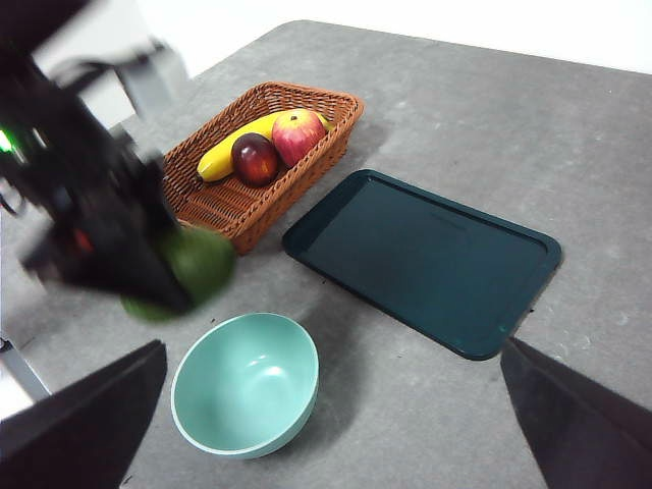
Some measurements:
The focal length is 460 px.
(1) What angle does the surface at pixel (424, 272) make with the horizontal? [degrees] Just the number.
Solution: 1
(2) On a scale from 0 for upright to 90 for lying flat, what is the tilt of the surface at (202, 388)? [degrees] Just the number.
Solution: 25
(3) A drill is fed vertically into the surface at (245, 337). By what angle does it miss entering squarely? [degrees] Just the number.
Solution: 68
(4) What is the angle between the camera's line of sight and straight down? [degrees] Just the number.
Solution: 44
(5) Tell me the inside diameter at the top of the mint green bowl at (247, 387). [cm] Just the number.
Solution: 11
